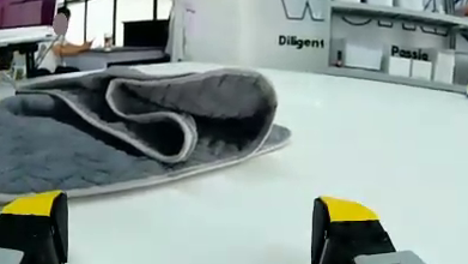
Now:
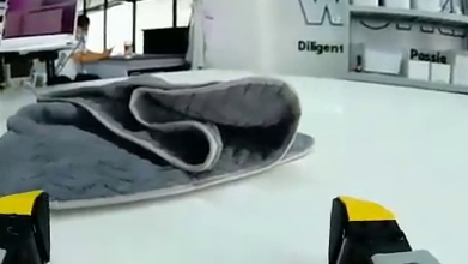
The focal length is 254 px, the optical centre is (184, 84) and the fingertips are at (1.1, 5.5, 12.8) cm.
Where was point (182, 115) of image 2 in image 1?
[158, 106]
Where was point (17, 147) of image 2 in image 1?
out of view
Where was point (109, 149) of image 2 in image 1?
[86, 140]
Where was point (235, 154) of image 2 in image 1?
[210, 145]
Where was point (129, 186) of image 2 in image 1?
[106, 177]
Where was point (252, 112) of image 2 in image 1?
[227, 103]
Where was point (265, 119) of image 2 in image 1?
[240, 110]
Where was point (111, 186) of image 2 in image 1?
[88, 178]
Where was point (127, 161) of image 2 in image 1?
[103, 152]
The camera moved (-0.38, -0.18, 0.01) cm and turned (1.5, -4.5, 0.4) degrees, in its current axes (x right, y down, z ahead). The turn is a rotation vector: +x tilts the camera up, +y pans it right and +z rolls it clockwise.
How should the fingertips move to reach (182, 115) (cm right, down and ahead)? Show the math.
In image 1: (158, 106)
Lens distortion: small
Corrected for the turn = (158, 106) rotated by (-1.5, 4.5, -0.4) degrees = (178, 113)
Parallax in x = 178 - 182 = -4 px, too small to triangulate
Depth by eye ≈ 25.6 cm
Right of the camera = (x - centre x) × depth / focal length = (182 - 184) × 25.6 / 254 = -0.2 cm
Down from the camera = (y - centre y) × depth / focal length = (115 - 84) × 25.6 / 254 = 3.1 cm
Offset = (right, down, depth) - fingertips = (-0.2, 3.1, 25.6) - (1.1, 5.5, 12.8) = (-1.3, -2.4, 12.8) cm
Between the fingers? no
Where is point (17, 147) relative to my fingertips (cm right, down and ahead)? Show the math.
In image 1: out of view, so can't triangulate
Depth by eye ≈ 21.5 cm
Right of the camera ≈ -17.3 cm
Down from the camera ≈ 6.5 cm
Offset = (right, down, depth) - fingertips = (-17.3, 6.5, 21.5) - (1.1, 5.5, 12.8) = (-18.4, 1.0, 8.7) cm
Between the fingers? no
